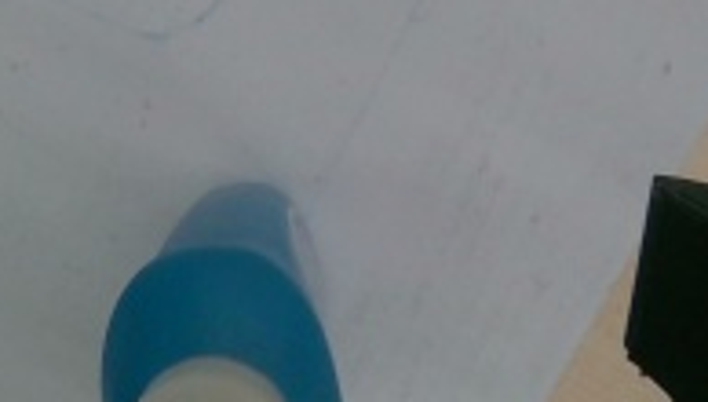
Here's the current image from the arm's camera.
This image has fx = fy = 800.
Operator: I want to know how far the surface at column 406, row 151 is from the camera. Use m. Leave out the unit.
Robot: 0.331
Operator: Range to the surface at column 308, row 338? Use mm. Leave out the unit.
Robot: 177
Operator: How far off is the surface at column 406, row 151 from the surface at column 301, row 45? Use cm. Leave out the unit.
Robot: 6.1
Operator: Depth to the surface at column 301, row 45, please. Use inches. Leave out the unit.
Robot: 12.7
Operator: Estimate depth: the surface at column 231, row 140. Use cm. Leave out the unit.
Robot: 32.5
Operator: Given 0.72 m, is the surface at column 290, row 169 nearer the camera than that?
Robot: yes
